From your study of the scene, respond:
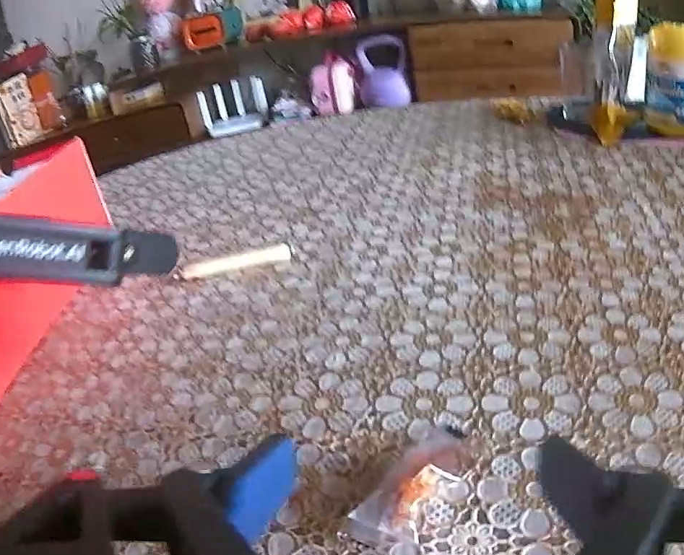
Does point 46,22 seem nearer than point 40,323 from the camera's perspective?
No

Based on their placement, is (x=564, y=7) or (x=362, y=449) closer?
(x=362, y=449)

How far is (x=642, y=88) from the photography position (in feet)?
1.495

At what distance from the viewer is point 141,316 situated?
352 millimetres

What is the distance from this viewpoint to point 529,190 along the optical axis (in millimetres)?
390

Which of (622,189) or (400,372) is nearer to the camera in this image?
(400,372)

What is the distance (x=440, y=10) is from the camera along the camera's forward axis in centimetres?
156.8

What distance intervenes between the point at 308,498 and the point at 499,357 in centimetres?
11.2

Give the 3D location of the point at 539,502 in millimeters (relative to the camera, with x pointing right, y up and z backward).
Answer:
(72, -83, -177)

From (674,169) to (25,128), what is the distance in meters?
2.554

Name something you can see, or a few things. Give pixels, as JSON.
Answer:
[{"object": "small clear wrapped snack", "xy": [409, 495]}]

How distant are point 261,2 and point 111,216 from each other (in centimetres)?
164.0

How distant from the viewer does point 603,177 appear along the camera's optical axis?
38.9 centimetres

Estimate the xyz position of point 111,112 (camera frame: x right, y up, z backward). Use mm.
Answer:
(-946, 672, -1974)

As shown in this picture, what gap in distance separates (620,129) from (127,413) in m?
0.472

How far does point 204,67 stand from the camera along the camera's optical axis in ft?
6.102

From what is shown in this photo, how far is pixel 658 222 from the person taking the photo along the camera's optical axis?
321 millimetres

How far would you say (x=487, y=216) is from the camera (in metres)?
0.368
